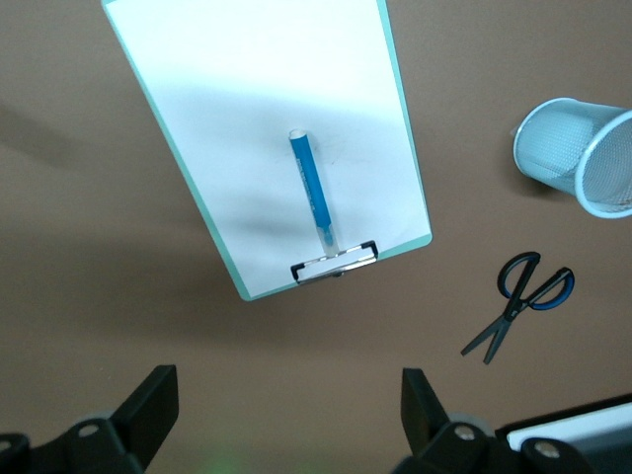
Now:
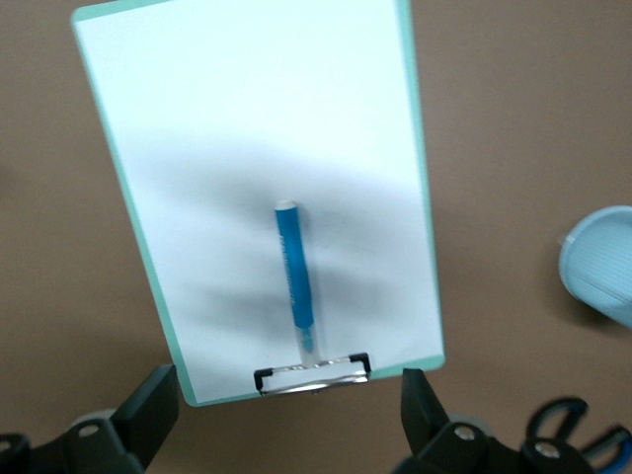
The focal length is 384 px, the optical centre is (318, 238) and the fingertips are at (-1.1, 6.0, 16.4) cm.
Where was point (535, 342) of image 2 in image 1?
[499, 214]
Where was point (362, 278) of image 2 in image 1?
[363, 183]
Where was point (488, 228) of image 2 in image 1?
[456, 130]
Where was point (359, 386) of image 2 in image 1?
[371, 265]
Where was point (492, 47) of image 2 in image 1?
out of view
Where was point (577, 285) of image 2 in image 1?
[526, 166]
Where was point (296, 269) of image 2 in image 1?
[313, 183]
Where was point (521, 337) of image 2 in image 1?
[488, 211]
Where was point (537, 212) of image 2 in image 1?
[493, 112]
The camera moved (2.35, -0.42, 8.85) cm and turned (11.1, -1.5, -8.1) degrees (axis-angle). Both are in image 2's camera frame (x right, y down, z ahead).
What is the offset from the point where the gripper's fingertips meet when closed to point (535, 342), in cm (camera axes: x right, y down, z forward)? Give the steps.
Same point in image 1: (499, 214)
Lens distortion: small
Corrected for the turn = (499, 214) rotated by (-11.1, 1.5, 8.1) degrees = (510, 316)
Shift in y = 316 - 342 = -26 px
Pixels from centre = 316 - 238 = 78 px
Depth = (focal length * move down - pixels from centre * move ahead) / shift = (384 * (-0.42) - 78 * 8.85) / (-26) = (-161.28 - 690.3) / (-26) = -851.58 / (-26) = 32.8 cm
Right of the camera ~ 18.9 cm
Down from the camera ~ 8.9 cm
From the fingertips = (right, down, depth) - fingertips = (18.9, 8.9, 32.8) - (-1.1, 6.0, 16.4) = (20.0, 2.9, 16.4) cm
Would closing now pinch that exact spot? no
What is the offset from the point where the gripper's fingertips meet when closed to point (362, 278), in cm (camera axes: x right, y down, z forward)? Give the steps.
Same point in image 1: (363, 183)
Lens distortion: small
Corrected for the turn = (363, 183) rotated by (-11.1, 1.5, 8.1) degrees = (375, 265)
Shift in x = 375 - 362 = 13 px
Pixels from centre = 375 - 318 = 57 px
Depth = (focal length * move right - pixels from centre * move ahead) / shift = (384 * 2.35 - 57 * 8.85) / 13 = (902.4 - 504.45) / 13 = 397.95 / 13 = 30.6 cm
Right of the camera = (x - centre x) * depth / focal length = (362 - 318) * 30.6 / 384 = 3.5 cm
Down from the camera = (y - centre y) * depth / focal length = (278 - 238) * 30.6 / 384 = 3.2 cm
From the fingertips = (right, down, depth) - fingertips = (3.5, 3.2, 30.6) - (-1.1, 6.0, 16.4) = (4.6, -2.8, 14.2) cm
Would closing now pinch that exact spot? no
